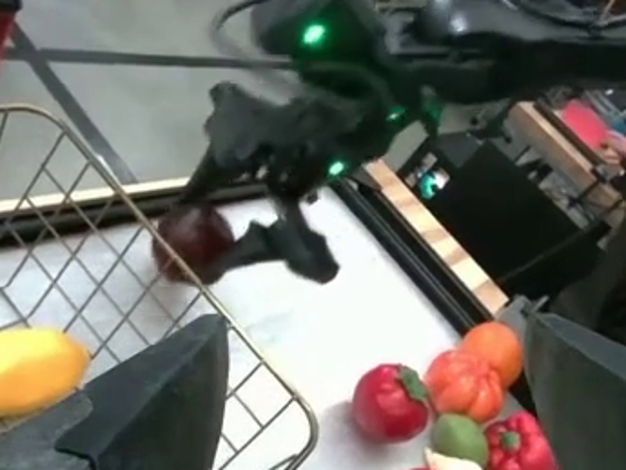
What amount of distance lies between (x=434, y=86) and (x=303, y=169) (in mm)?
103

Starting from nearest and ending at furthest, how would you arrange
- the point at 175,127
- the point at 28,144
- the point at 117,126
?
1. the point at 28,144
2. the point at 117,126
3. the point at 175,127

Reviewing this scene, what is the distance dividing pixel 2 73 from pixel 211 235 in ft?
5.840

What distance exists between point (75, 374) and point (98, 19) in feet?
8.105

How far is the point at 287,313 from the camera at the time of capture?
1.909ft

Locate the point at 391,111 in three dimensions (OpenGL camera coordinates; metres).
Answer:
(0.053, 0.083, -0.397)

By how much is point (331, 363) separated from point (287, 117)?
0.268 metres

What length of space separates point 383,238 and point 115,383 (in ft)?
2.340

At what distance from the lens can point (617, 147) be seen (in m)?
2.099

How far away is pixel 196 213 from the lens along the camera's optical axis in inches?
19.63

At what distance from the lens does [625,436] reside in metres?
0.075

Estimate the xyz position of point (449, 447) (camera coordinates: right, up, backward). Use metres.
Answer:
(0.128, -0.200, -0.548)

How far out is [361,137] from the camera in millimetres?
404

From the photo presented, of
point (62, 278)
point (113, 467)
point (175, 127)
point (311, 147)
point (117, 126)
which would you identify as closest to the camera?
point (113, 467)

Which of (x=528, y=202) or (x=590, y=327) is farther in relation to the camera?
(x=528, y=202)

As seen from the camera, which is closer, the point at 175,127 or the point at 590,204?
the point at 590,204

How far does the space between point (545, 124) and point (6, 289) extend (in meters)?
1.865

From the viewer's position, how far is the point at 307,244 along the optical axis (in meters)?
0.416

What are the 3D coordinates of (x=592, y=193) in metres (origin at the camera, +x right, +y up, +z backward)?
(0.891, 0.133, -1.852)

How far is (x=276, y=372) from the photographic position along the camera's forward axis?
355mm

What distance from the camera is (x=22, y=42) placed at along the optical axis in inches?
82.64

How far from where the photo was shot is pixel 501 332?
66.1 cm

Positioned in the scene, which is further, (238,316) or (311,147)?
(238,316)
